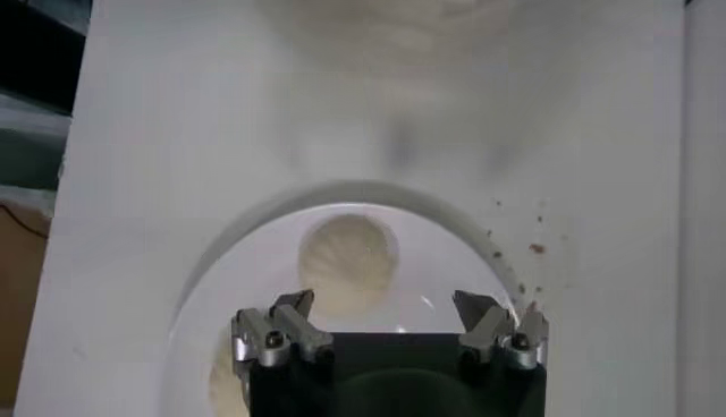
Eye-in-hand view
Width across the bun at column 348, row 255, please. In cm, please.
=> I'd estimate 8.7cm.
